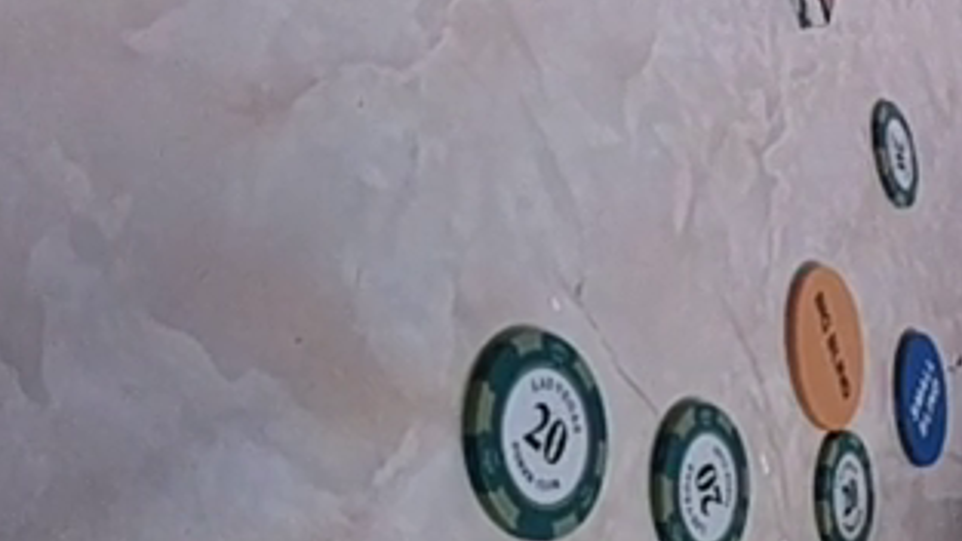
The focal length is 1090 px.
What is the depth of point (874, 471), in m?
0.346
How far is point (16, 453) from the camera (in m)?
0.124
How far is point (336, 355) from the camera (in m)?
0.169
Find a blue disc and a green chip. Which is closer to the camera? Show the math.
Blue disc: at (920, 367), depth: about 37.9 cm
Green chip: at (539, 434), depth: about 20.4 cm
Comparison: 20.4 < 37.9
Answer: green chip
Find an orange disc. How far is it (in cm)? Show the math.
Position in the image: (825, 327)
Edge pixels: (825, 265), (825, 428)
Apparent size = 428 - 265 = 163 px
Actual size: about 4.8 cm
Distance = focal length * actual size / apparent size = 1090 * 4.8 / 163 = 32.1 cm
